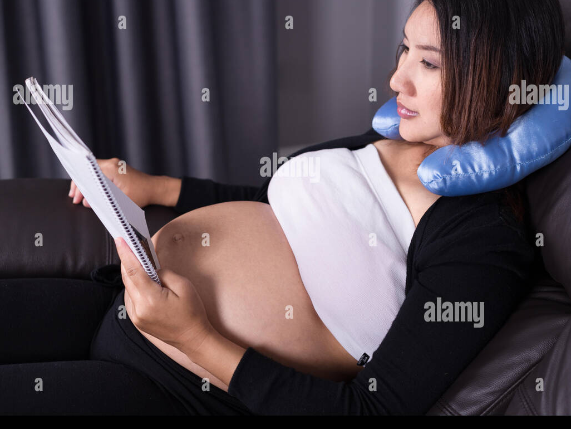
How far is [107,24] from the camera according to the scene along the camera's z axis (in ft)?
6.62

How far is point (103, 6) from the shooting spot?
1992 millimetres

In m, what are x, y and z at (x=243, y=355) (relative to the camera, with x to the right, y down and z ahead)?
(-0.06, 0.21, 0.93)

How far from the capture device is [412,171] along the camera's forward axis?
111cm

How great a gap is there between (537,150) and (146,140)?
1.48 m

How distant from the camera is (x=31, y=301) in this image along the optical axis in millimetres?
1132

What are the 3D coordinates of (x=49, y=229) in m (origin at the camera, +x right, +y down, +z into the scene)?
(-0.49, 0.03, 1.28)

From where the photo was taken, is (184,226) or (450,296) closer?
(450,296)

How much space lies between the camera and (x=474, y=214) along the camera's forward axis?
3.15 feet

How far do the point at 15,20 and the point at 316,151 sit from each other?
4.09 ft

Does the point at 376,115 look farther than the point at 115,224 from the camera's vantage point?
Yes

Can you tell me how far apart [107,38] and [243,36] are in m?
0.46

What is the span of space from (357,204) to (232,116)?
1.26 metres

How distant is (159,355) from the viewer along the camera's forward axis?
1.01m

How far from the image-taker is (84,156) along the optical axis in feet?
2.20

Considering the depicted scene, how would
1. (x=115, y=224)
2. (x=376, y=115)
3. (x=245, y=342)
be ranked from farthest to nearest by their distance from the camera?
(x=376, y=115) → (x=245, y=342) → (x=115, y=224)

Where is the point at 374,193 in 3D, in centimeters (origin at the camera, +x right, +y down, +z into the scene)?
(16, -4, 107)

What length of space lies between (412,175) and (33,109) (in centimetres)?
137

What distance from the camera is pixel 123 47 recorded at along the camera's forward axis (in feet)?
6.52

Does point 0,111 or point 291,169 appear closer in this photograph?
point 291,169

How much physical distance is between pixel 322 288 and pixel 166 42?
1.35 metres

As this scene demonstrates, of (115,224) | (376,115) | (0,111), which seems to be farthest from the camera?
(0,111)

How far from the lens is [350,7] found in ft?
7.72
